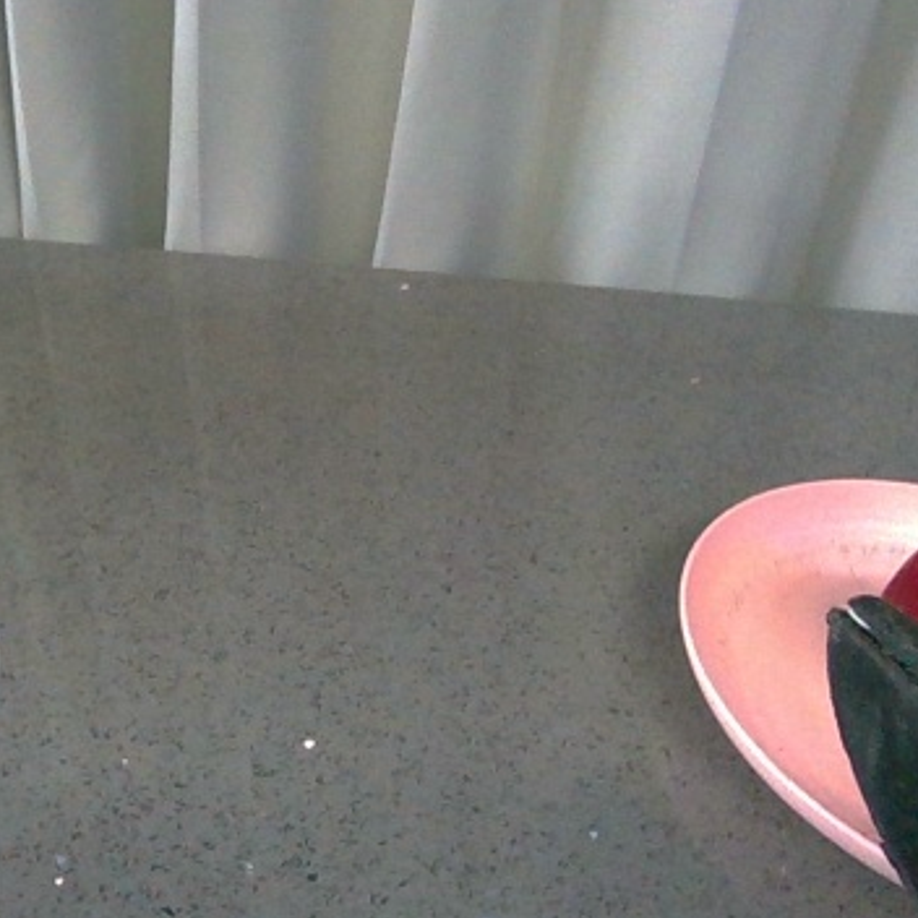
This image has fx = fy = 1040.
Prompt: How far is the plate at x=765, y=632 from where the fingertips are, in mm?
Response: 379

